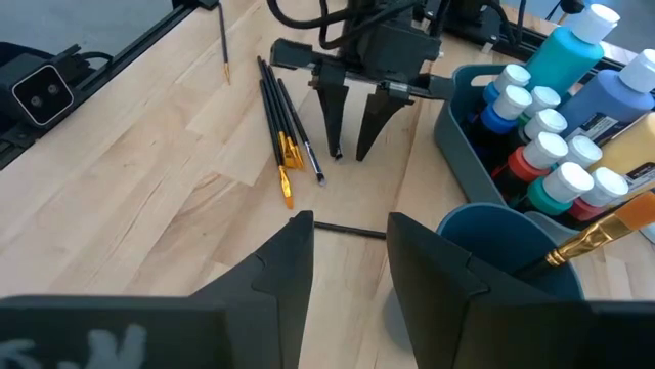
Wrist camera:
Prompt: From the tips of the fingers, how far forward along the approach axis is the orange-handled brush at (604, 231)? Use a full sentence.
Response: For the fingertips to be even with the orange-handled brush at (604, 231), the arm must advance 5.1 centimetres.

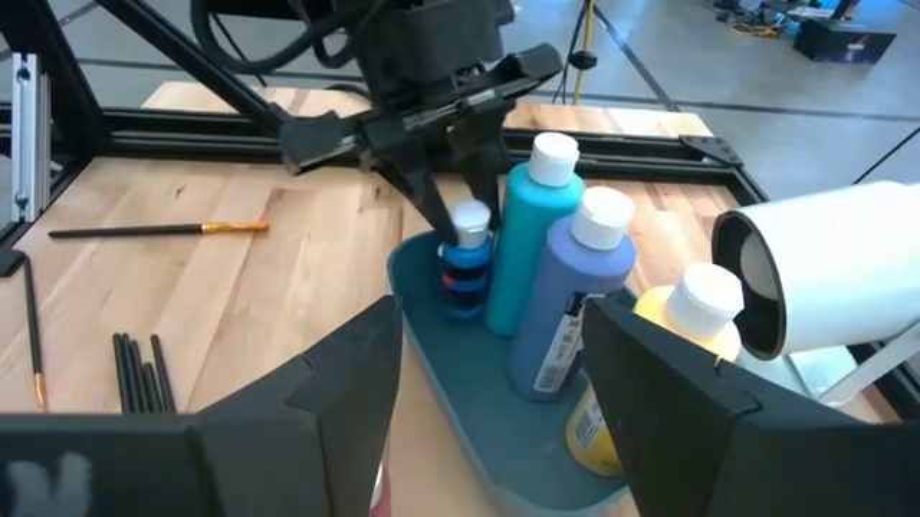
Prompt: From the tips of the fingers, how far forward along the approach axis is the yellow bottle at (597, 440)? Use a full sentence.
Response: For the fingertips to be even with the yellow bottle at (597, 440), the arm must advance 12.4 centimetres.

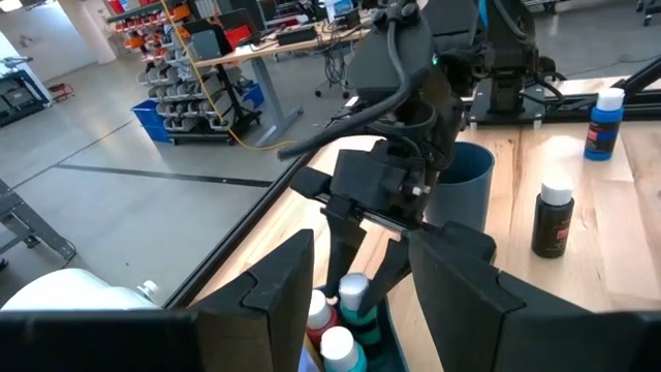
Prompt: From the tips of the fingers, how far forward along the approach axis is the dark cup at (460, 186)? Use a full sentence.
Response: For the fingertips to be even with the dark cup at (460, 186), the arm must advance 22.6 centimetres.

